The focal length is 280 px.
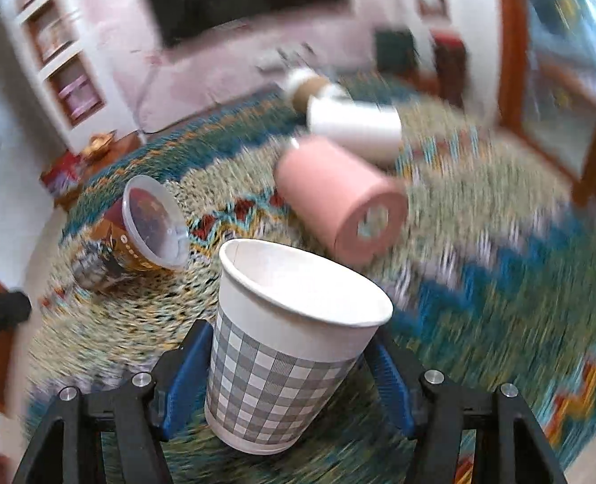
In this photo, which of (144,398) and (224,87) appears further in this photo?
(224,87)

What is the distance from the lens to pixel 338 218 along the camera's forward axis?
161mm

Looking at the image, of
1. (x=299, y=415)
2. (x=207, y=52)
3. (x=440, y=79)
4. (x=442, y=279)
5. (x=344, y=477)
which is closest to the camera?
(x=299, y=415)

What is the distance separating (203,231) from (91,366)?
175mm

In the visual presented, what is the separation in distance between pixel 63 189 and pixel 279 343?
146.4 centimetres

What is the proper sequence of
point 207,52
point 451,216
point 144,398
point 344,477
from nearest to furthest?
point 144,398
point 344,477
point 451,216
point 207,52

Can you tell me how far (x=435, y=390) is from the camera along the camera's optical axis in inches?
2.53

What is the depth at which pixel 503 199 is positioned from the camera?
210mm

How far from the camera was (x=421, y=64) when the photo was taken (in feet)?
4.581

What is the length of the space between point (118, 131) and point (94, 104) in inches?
9.27

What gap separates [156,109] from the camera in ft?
4.404

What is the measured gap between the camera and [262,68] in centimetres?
136.4

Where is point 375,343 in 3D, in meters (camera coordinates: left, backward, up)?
(-0.028, -0.093, -0.037)

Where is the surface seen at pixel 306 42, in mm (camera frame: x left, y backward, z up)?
(-59, -1315, 1179)

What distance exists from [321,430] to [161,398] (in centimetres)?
10.8

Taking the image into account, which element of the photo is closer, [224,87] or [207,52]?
[207,52]

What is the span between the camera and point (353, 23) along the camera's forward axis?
127.5 centimetres

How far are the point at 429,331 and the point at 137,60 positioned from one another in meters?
1.709

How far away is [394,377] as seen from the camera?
74 mm

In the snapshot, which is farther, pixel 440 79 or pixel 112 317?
pixel 440 79

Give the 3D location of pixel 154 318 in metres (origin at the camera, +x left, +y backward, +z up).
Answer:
(0.120, -0.204, -0.064)

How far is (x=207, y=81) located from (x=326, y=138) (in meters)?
1.478

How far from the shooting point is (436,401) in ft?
0.197
